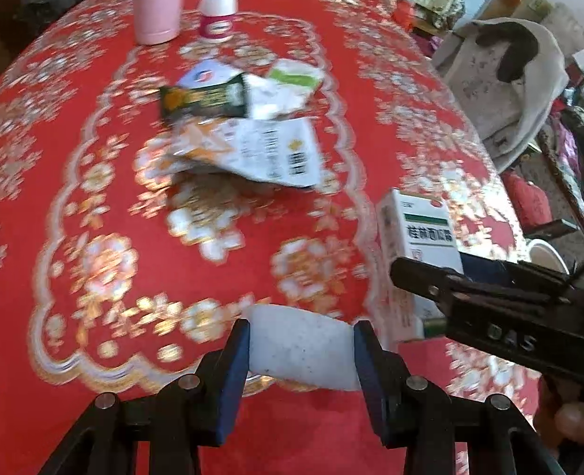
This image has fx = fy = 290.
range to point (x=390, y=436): 2.4 inches
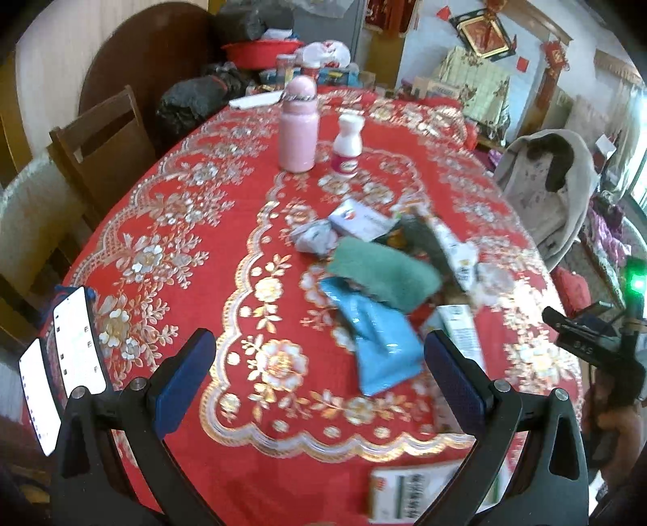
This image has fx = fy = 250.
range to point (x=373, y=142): 22.0 inches
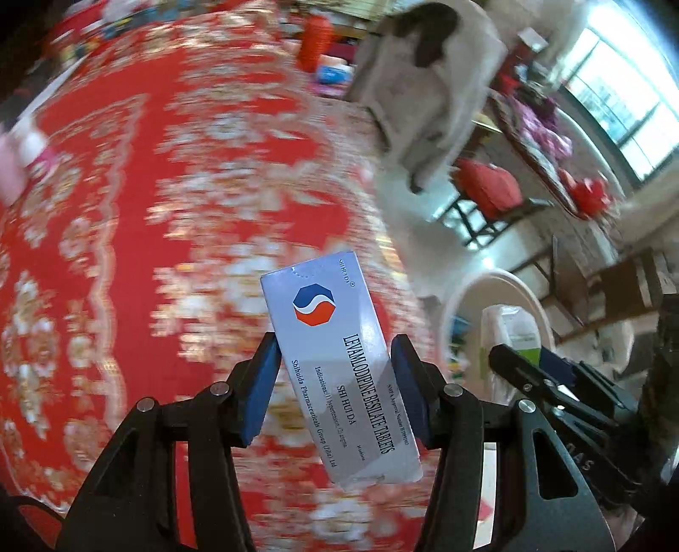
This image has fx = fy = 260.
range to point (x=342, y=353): 4.2 inches
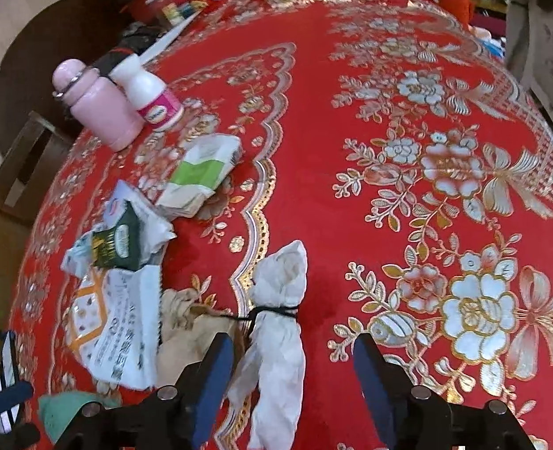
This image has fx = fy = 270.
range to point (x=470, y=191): 5.9 inches
